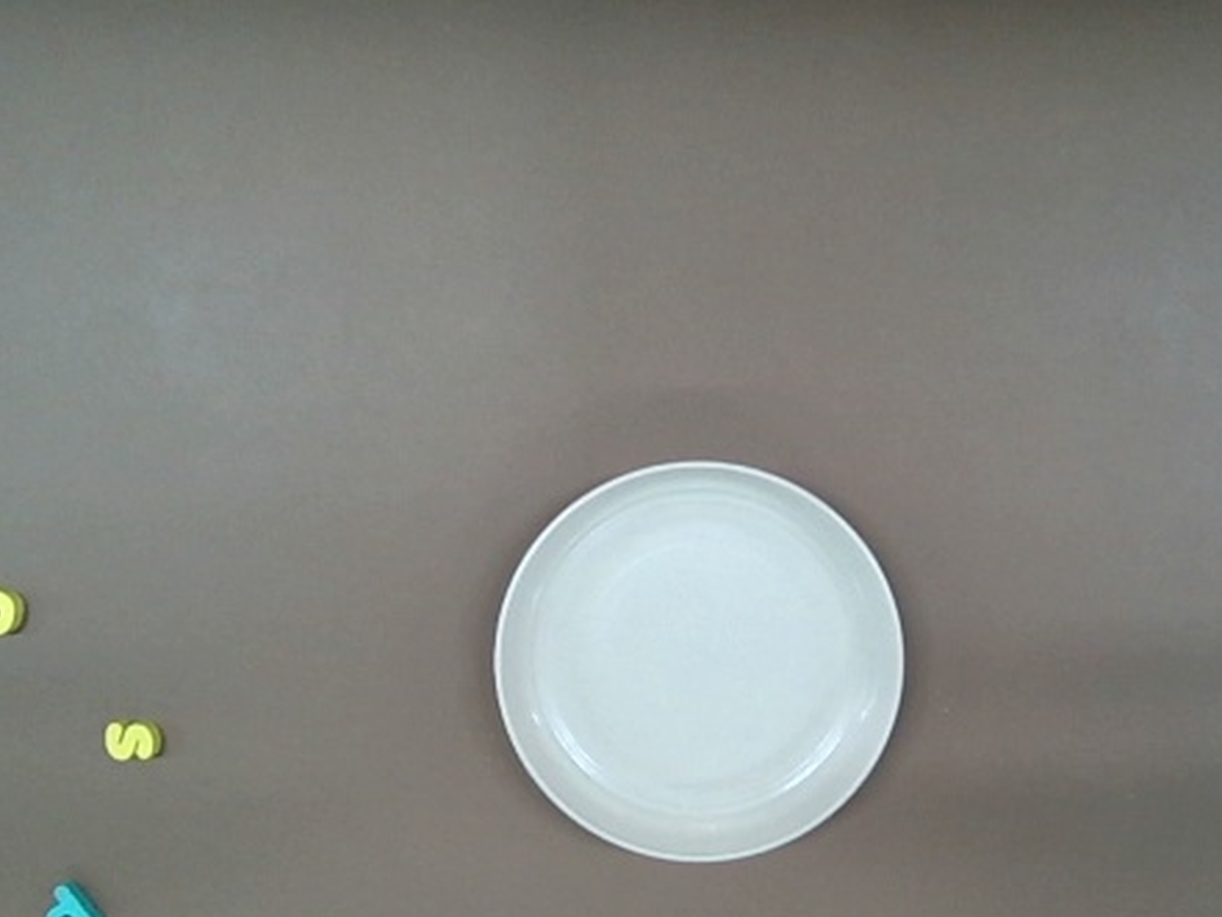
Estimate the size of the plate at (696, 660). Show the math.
Actual size ≈ 19.9 cm
Opposite edges: (494, 662), (901, 662)
Apparent size = 901 − 494 = 407 px
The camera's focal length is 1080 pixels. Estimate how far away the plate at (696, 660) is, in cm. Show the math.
Depth = focal length × actual size ÷ apparent size = 1080 × 19.9 ÷ 407 = 52.8 cm
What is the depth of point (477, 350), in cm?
52.4
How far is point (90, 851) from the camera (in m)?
0.561
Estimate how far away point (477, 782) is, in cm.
55.6
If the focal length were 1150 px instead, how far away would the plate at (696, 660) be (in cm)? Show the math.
Depth = focal length × actual size ÷ apparent size = 1150 × 19.9 ÷ 407 = 56.2 cm
